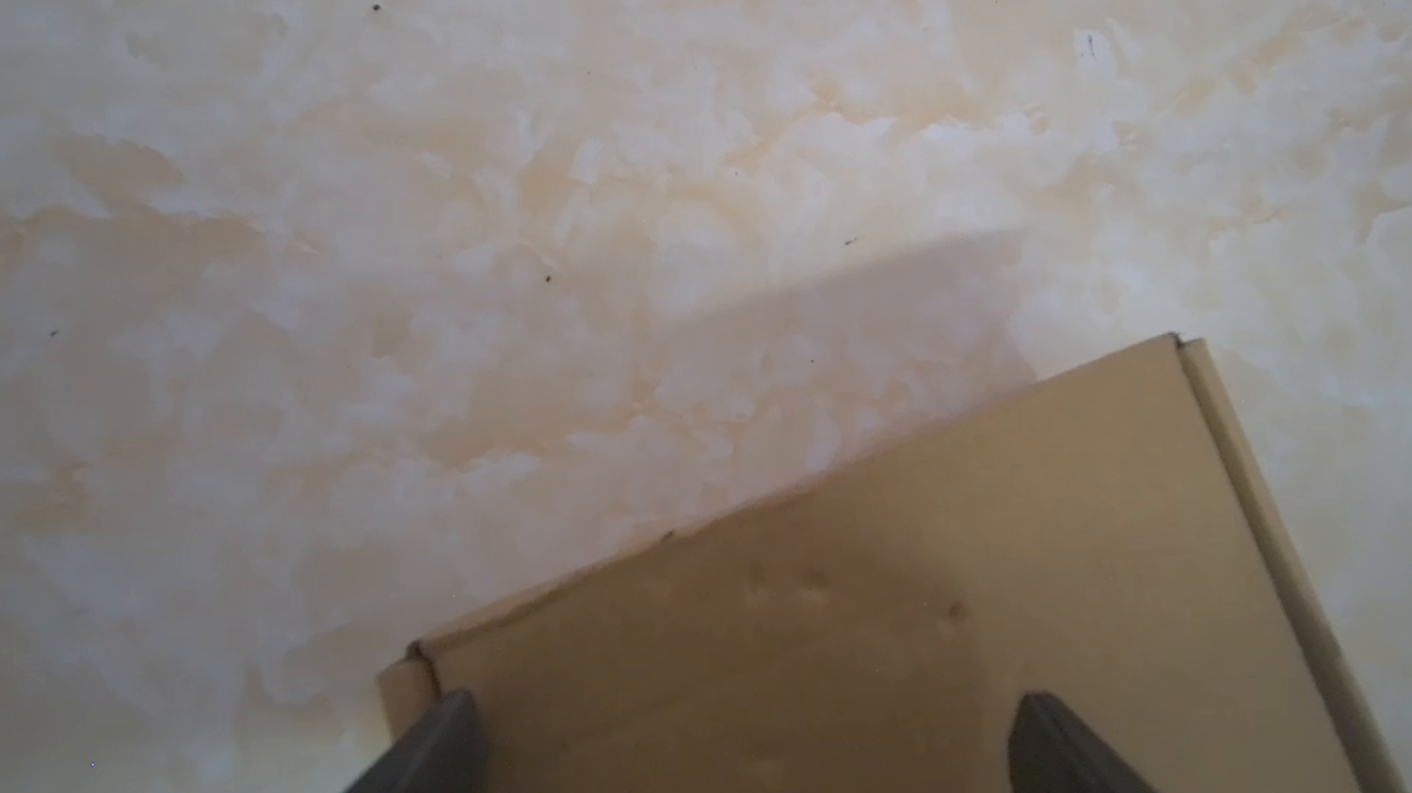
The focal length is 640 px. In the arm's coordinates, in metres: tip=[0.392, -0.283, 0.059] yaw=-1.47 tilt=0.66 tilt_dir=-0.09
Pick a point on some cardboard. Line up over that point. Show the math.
Cardboard: at (746, 696)
Going straight down, the gripper lands at: (732, 713)
Offset right in the image ≈ 0.002 m
Offset up in the image ≈ 0.003 m
Image right, in the arm's axes = (cos(yaw), sin(yaw)) = (cos(-1.47), sin(-1.47)) = (0.101, -0.995)
Image up, in the arm's axes = (-sin(yaw), cos(yaw)) = (0.995, 0.101)
Move = offset right · image right + offset up · image up = 0.002 · (0.101, -0.995) + 0.003 · (0.995, 0.101) = (0.003, -0.002) m
Goal = tip + move = (0.392, -0.283) + (0.003, -0.002) = (0.395, -0.285) m
Distance to move = √(0.003² + (-0.002)²) = 0.004 m
Lined up to begin with (within 0.02 m)? 0.004 < 0.02, so yes
